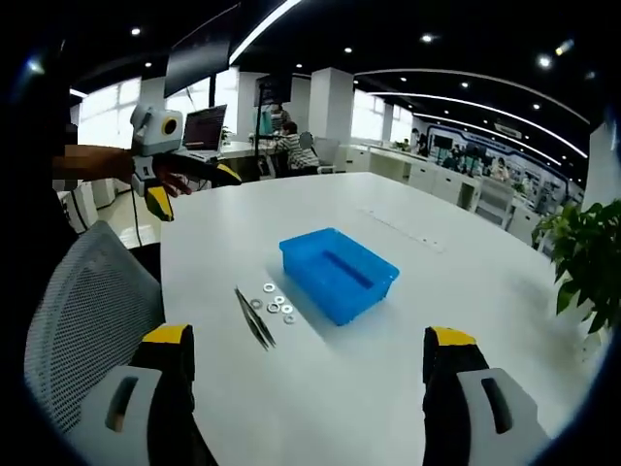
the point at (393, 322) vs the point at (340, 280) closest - the point at (393, 322)
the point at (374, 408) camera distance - 15.5 centimetres
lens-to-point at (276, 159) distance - 236.9 centimetres
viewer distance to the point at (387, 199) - 78.3 centimetres
